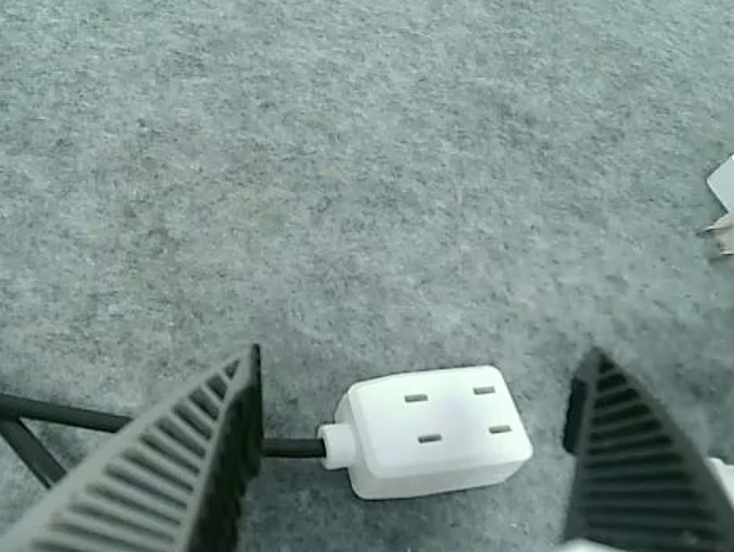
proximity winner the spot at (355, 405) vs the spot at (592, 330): the spot at (355, 405)
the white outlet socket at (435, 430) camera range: 19.4 cm
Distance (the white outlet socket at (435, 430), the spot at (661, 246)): 15.7 cm
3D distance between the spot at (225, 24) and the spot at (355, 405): 18.8 cm
